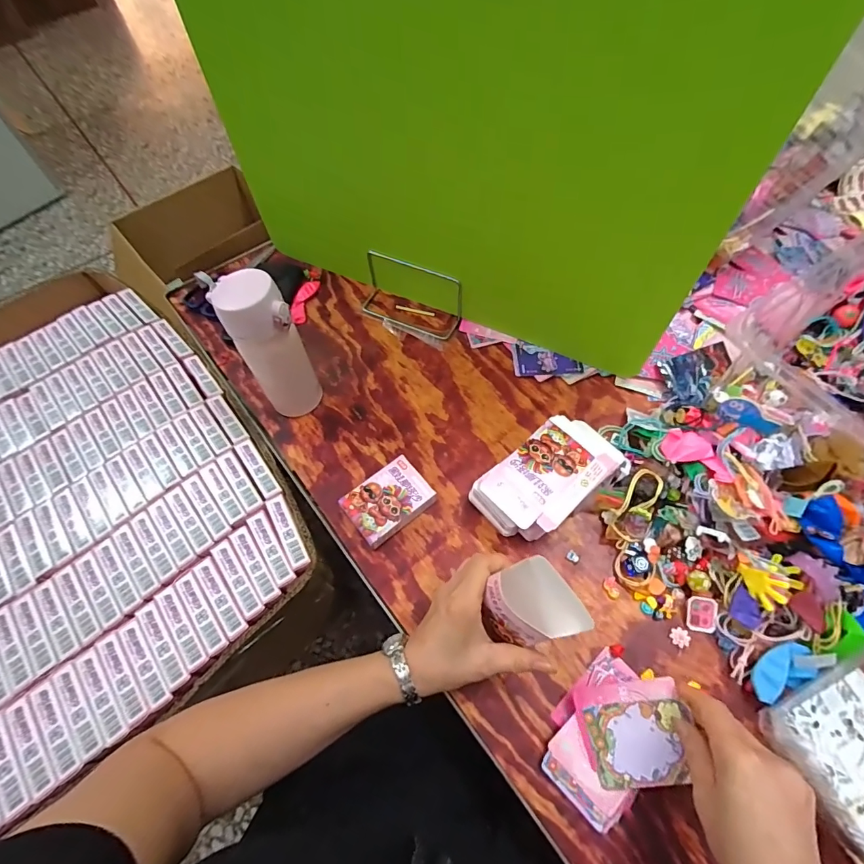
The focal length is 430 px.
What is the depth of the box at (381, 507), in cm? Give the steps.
Opposite edges: (354, 526), (422, 476)
Physical size ≈ 9.8 cm
Size in pixels = √((422 − 354)² + (526 − 476)²) = 84 px
Depth = focal length × physical size / size in pixels = 430 × 9.8 / 84 = 50.2 cm
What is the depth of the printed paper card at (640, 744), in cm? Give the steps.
Opposite edges: (579, 719), (688, 719)
Physical size ≈ 9.2 cm
Size in pixels = 688 − 579 = 109 px
Depth = focal length × physical size / size in pixels = 430 × 9.2 / 109 = 36.3 cm
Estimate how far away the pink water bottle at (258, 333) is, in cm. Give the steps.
Opposite edges: (230, 273), (309, 413)
Physical size ≈ 18.8 cm
Size in pixels = √((309 − 230)² + (413 − 273)²) = 161 px
Depth = focal length × physical size / size in pixels = 430 × 18.8 / 161 = 50.2 cm
